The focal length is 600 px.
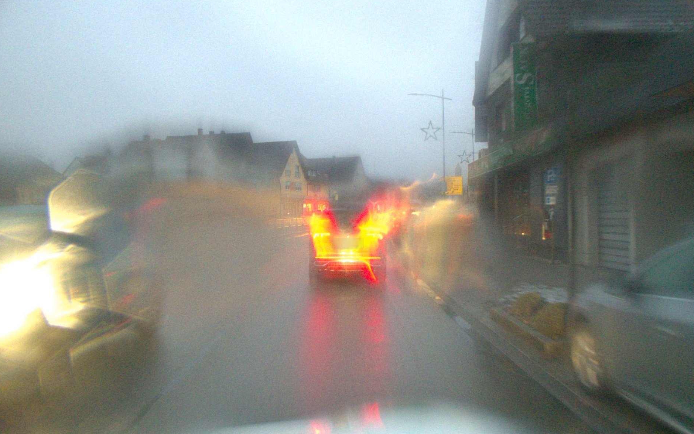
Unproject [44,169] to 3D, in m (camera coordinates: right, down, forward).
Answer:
(-15.16, -2.27, 29.92)

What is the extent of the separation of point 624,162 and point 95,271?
38.8 feet

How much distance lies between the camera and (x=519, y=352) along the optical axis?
6.69m

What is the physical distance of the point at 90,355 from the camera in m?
5.45

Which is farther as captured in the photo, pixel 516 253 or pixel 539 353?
pixel 516 253

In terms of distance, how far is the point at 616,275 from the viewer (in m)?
4.20

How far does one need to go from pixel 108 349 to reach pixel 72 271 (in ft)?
3.57

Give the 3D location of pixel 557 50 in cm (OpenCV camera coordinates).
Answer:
(263, -199, 743)

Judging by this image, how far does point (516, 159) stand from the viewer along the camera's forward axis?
781 cm

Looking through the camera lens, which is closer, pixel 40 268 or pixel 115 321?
pixel 40 268

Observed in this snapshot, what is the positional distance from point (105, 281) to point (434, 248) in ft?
44.2

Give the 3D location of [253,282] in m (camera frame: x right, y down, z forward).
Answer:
(-2.06, 1.36, 13.14)

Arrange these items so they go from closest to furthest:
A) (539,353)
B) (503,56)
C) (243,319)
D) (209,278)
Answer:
(539,353) → (503,56) → (243,319) → (209,278)

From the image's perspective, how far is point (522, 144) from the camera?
779 centimetres

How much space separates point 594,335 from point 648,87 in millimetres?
4201

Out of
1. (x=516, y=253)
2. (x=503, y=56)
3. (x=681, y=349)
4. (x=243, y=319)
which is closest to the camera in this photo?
(x=681, y=349)

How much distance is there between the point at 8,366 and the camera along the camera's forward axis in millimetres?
4719

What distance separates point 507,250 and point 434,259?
3.78m

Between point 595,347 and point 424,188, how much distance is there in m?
45.3

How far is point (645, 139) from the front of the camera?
12.0 metres

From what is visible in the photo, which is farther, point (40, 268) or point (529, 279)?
point (529, 279)

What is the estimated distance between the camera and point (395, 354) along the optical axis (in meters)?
6.58

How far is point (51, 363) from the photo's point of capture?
491 cm
